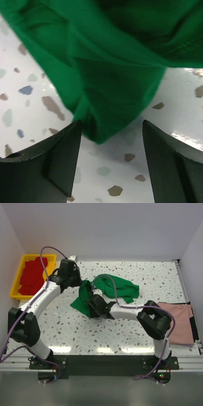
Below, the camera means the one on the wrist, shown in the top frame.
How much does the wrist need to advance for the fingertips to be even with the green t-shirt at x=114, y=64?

Roughly 0.032 meters

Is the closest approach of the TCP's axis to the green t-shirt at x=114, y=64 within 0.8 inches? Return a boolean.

False

